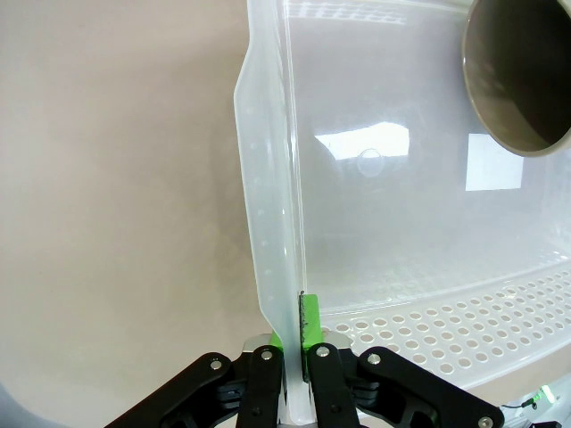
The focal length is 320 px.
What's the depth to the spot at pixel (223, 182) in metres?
0.180 meters.
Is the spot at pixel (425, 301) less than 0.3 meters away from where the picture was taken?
Yes.
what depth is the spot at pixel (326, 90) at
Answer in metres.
0.164 meters.
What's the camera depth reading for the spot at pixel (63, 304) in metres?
0.193 meters.
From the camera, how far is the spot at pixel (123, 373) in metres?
0.218 meters.
